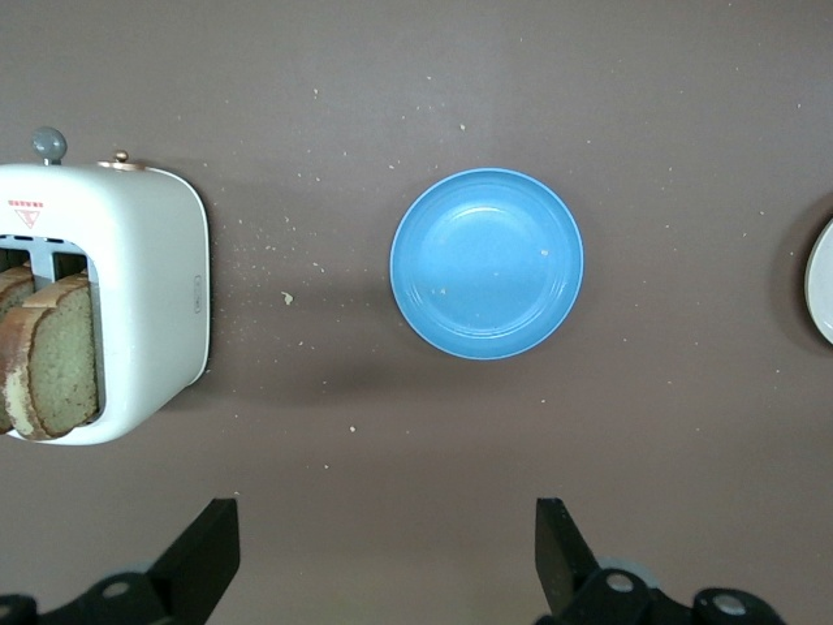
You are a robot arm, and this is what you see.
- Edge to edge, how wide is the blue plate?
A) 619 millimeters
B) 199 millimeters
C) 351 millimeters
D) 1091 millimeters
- B
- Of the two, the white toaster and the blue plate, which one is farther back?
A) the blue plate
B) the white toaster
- A
